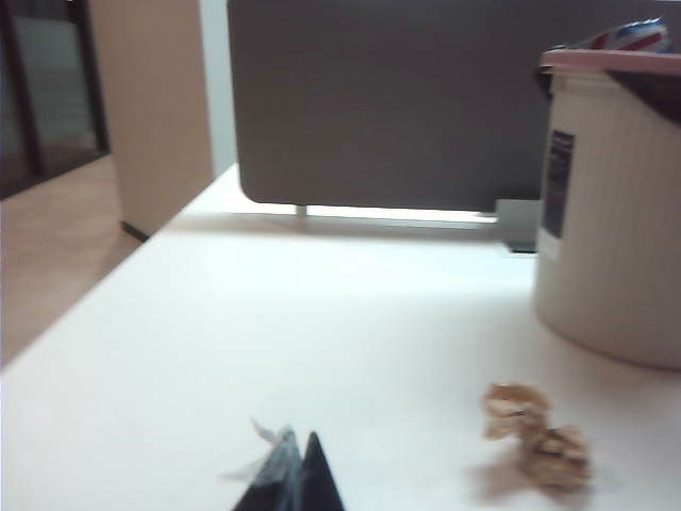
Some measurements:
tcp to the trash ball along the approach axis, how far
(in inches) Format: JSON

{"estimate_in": 6.2}

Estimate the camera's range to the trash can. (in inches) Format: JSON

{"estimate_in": 16.0}

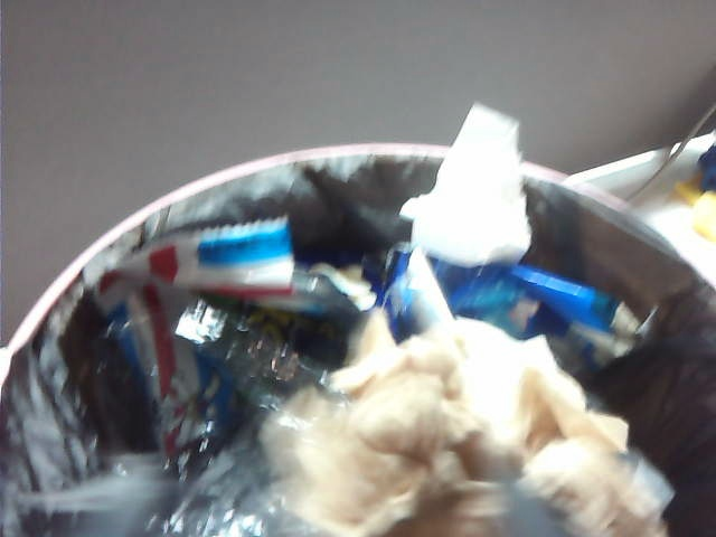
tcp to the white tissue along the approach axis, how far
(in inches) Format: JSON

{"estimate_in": 6.2}

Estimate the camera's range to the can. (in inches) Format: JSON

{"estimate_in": 9.1}

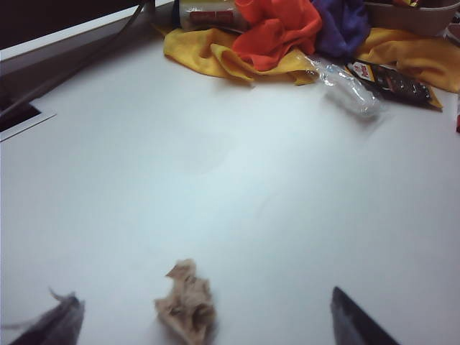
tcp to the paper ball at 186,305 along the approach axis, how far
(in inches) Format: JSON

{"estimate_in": 4.0}

